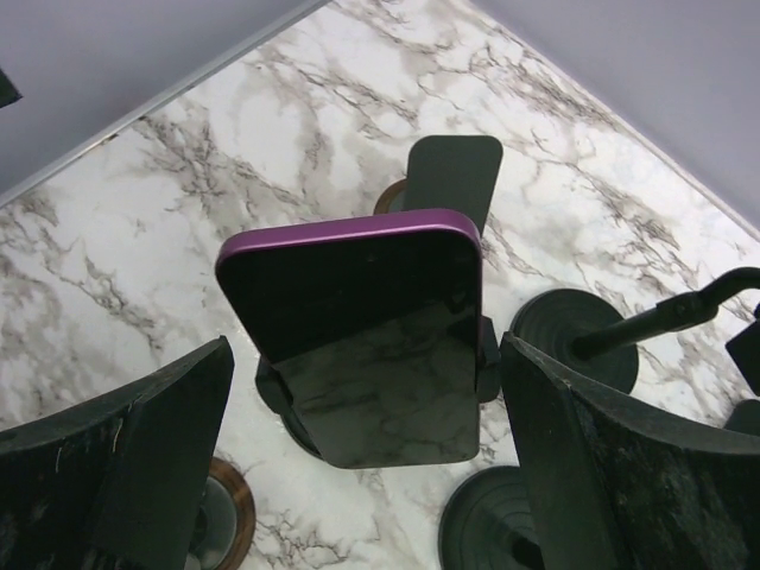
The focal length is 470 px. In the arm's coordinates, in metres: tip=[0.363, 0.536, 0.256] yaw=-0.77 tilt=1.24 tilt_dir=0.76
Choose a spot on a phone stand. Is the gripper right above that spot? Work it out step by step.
Phone stand: at (276, 394)
Spot straight below the gripper: (364, 349)
Offset right in the image ≈ -0.030 m
Offset up in the image ≈ -0.011 m
Image right, in the arm's axes = (cos(yaw), sin(yaw)) = (cos(-0.77), sin(-0.77)) = (0.718, -0.696)
Image up, in the arm's axes = (-sin(yaw), cos(yaw)) = (0.696, 0.718)
Move = offset right · image right + offset up · image up = -0.030 · (0.718, -0.696) + (-0.011) · (0.696, 0.718) = (-0.029, 0.013) m
New position = tip + move = (0.363, 0.536) + (-0.029, 0.013) = (0.334, 0.549) m
Length of the move = √((-0.029)² + 0.013²) = 0.032 m
Lined up (within 0.02 m)? 0.032 ≥ 0.02, so no
